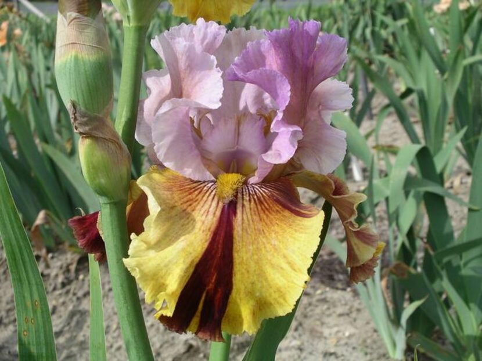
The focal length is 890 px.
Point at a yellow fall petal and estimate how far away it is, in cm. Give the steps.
Location: (222, 252)
Opposite edges: (124, 261), (316, 247)
Span in pixels = √((316 − 124)² + (261 − 247)²) = 193 px
Real span ≈ 7.9 cm
Distance = focal length × real span / span in pixels = 890 × 7.9 / 193 = 36.4 cm
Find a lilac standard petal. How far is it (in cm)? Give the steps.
Location: (237, 89)
Opposite edges: (235, 29), (242, 112)
Span in pixels = √((242 − 235)² + (112 − 29)²) = 83 px
Real span ≈ 3.9 cm
Distance = focal length × real span / span in pixels = 890 × 3.9 / 83 = 41.8 cm
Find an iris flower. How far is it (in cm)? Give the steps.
Location: (240, 174)
Opposite edges: (217, 339), (259, 30)
Span in pixels = √((259 − 217)² + (339 − 30)²) = 312 px
Real span ≈ 13.8 cm
Distance = focal length × real span / span in pixels = 890 × 13.8 / 312 = 39.4 cm
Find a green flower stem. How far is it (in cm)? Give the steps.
Location: (130, 82)
Opposite edges: (129, 151), (135, 26)
Span in pixels = √((135 − 129)² + (151 − 26)²) = 125 px
Real span ≈ 5.4 cm
Distance = focal length × real span / span in pixels = 890 × 5.4 / 125 = 38.4 cm
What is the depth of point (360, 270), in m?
0.411
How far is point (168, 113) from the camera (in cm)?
39.8
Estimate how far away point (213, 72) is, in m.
0.393
